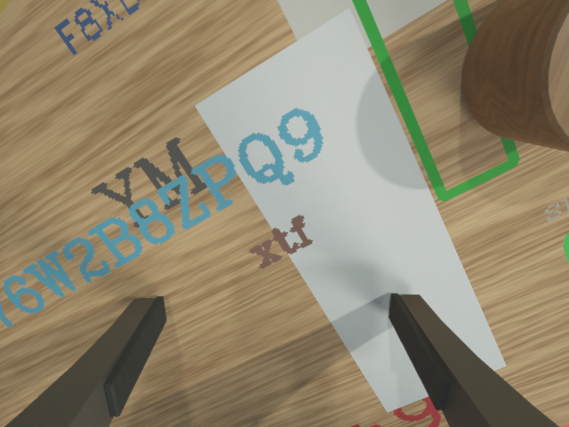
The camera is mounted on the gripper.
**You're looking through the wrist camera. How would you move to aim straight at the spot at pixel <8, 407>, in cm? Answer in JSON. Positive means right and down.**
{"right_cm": -10.3, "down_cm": 4.8}

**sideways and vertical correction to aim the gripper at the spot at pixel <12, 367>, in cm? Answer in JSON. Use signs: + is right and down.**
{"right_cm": -9.6, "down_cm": 2.8}

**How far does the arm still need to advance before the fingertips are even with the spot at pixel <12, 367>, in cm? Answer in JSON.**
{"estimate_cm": 0.5}

